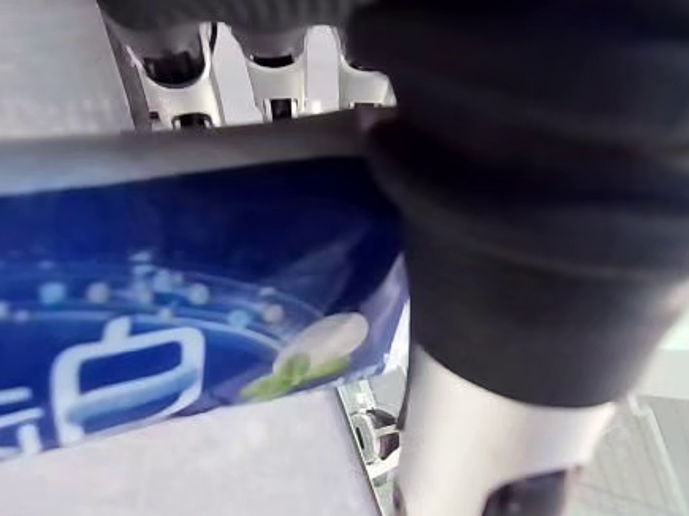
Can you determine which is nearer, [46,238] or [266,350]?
[46,238]

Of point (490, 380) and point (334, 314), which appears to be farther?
point (334, 314)

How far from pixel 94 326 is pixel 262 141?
0.039 meters

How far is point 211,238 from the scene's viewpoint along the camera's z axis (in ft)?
0.253

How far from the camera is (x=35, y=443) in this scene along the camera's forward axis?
0.242 feet

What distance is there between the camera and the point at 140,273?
0.243 ft

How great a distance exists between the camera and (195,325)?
8.0 cm

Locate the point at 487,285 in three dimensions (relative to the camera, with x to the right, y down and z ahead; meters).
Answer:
(0.019, 0.004, 0.064)

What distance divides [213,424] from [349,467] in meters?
0.120

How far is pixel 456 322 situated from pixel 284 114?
91 mm

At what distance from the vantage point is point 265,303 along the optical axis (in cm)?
8.5

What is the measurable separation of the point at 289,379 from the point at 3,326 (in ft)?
0.156

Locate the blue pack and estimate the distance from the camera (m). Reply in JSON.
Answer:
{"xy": [103, 304], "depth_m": 0.073}

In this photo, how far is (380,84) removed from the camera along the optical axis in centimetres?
11.4

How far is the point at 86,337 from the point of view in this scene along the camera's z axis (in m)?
0.073

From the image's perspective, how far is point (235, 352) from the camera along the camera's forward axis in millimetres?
85

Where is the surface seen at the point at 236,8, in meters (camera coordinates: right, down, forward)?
(-0.016, -0.038, 0.072)
